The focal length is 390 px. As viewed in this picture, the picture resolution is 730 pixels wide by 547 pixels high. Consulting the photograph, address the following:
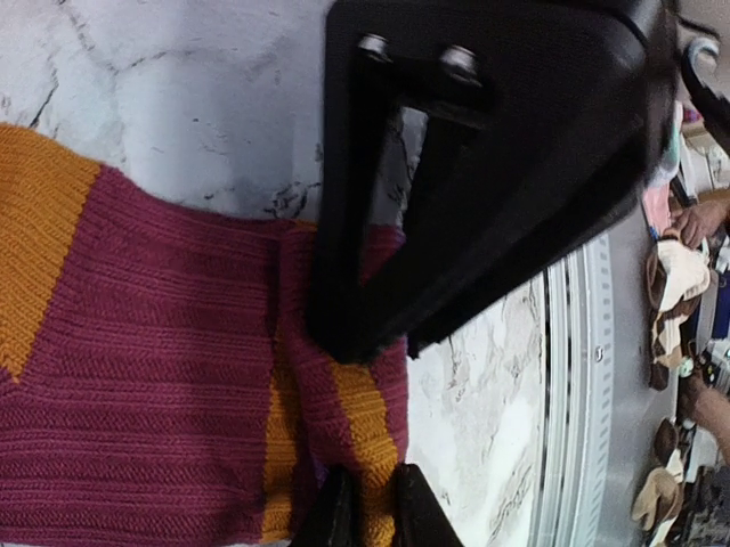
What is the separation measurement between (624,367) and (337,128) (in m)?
0.305

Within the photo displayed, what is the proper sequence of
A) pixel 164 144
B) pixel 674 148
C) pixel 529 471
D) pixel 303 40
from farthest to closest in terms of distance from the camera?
pixel 674 148, pixel 529 471, pixel 303 40, pixel 164 144

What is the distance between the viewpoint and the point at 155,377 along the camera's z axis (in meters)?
0.071

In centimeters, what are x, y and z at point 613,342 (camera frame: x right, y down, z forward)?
(17.9, 4.5, 24.6)

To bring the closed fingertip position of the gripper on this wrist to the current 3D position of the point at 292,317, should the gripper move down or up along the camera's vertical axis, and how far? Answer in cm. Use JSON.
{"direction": "up", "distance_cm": 4.5}

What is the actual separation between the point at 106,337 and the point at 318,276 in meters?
0.048

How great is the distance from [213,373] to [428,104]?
0.246 feet

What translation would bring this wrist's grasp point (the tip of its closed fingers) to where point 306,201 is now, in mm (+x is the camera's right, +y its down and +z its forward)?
(-19, -75, 9)

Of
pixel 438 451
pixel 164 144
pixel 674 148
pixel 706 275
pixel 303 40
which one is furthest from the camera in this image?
pixel 706 275

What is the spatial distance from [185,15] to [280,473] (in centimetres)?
12.5

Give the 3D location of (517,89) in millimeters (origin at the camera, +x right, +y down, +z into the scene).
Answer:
(20, -26, 45)

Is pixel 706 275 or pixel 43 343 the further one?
pixel 706 275

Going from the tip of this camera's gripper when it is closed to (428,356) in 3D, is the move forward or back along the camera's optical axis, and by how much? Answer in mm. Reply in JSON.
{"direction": "forward", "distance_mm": 32}

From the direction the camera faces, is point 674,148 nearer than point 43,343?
No

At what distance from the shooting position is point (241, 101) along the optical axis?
9.1 centimetres

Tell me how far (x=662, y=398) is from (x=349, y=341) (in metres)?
0.503

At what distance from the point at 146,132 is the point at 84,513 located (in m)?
0.087

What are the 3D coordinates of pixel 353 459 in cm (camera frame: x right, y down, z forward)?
(-0.4, 4.0, 8.0)

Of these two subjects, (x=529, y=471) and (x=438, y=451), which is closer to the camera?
(x=438, y=451)

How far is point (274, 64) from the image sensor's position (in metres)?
0.097

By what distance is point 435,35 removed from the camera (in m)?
0.053

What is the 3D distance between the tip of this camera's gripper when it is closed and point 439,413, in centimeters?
4.1

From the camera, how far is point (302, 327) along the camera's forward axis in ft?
0.280

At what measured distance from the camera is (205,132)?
85 mm

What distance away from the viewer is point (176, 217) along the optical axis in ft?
0.257

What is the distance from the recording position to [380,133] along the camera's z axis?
0.079m

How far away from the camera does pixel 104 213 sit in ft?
0.219
